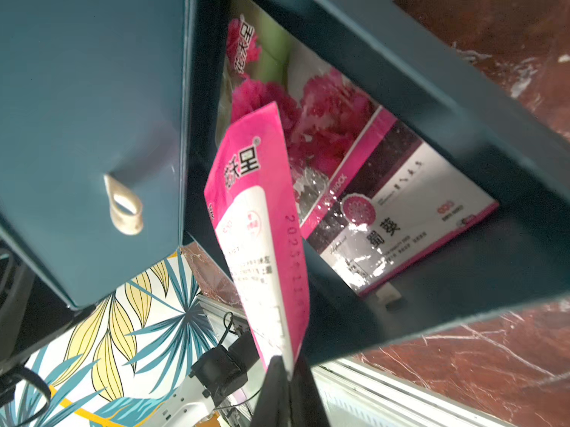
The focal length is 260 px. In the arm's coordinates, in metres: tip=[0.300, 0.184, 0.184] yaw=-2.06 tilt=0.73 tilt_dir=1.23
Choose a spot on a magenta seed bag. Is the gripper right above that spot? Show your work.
Magenta seed bag: pixel (248, 189)
Going straight down, the gripper lands at: (395, 240)
Gap right in the image ≈ -0.031 m
Gap up in the image ≈ 0.054 m
Image right, in the arm's axes = (cos(yaw), sin(yaw)) = (cos(-2.06), sin(-2.06)) = (-0.470, -0.883)
Image up, in the arm's axes = (-sin(yaw), cos(yaw)) = (0.883, -0.470)
Move = gap right × image right + gap up × image up = -0.031 × (-0.470, -0.883) + 0.054 × (0.883, -0.470) = (0.062, 0.002) m
Goal = tip + move = (0.300, 0.184) + (0.062, 0.002) = (0.362, 0.186) m
Distance to move = √(0.062² + 0.002²) = 0.062 m
Lined up (within 0.02 m)? 0.062 ≥ 0.02, so no
